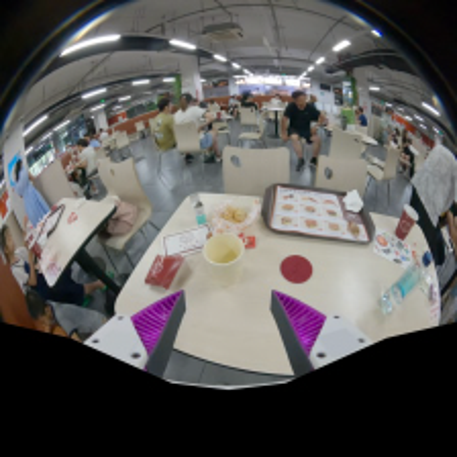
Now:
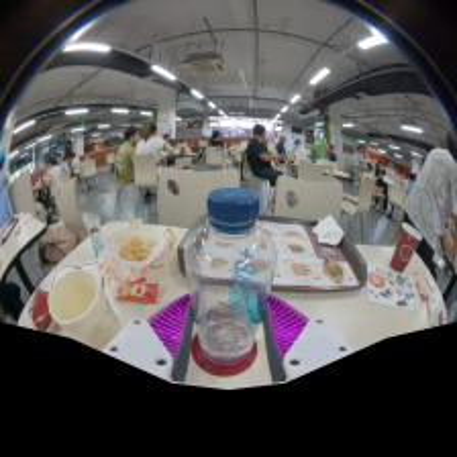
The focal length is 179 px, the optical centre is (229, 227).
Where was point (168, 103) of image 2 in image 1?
[190, 68]
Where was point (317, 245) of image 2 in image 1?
[344, 211]
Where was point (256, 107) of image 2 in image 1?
[280, 65]
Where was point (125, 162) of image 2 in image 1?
[163, 131]
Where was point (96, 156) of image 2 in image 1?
[124, 126]
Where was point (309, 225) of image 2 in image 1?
[340, 195]
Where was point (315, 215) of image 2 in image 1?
[345, 186]
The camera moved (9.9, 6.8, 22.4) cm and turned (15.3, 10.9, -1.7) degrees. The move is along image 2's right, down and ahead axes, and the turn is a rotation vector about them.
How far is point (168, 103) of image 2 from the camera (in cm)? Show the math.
Match in image 1: (190, 68)
Lens distortion: too large to triangulate
Estimated depth ≈ 501.2 cm
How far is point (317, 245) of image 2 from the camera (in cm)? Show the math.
Match in image 1: (344, 211)
Lens distortion: too large to triangulate
Estimated depth ≈ 42.0 cm
